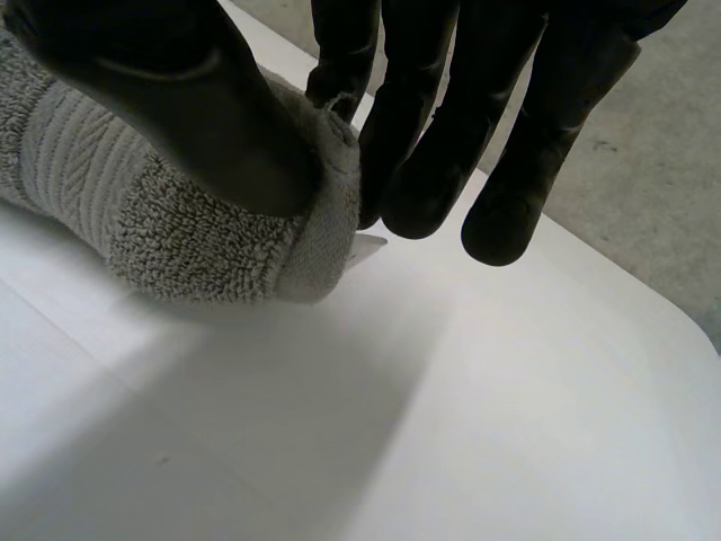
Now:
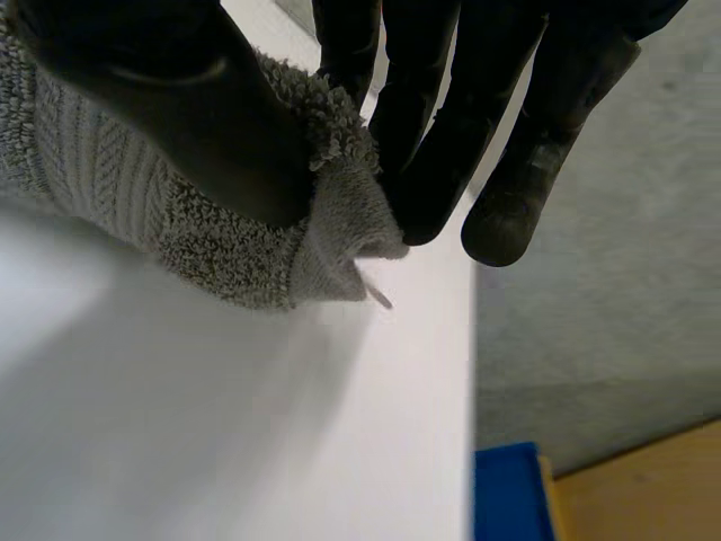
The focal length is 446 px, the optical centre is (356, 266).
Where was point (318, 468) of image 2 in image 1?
out of view
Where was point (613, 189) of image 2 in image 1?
out of view
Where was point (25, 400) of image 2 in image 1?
out of view
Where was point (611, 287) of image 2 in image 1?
out of view
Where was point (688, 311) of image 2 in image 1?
out of view
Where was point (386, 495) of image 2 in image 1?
out of view
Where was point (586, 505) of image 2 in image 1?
out of view
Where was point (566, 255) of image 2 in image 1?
out of view
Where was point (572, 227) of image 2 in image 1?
out of view
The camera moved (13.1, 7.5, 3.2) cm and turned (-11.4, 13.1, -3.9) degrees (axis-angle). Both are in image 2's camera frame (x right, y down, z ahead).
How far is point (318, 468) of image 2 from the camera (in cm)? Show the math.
Match in image 1: out of view, so can't triangulate
Estimated depth ≈ 19.9 cm
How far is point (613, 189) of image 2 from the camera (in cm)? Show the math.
Match in image 1: out of view, so can't triangulate
Estimated depth ≈ 57.2 cm
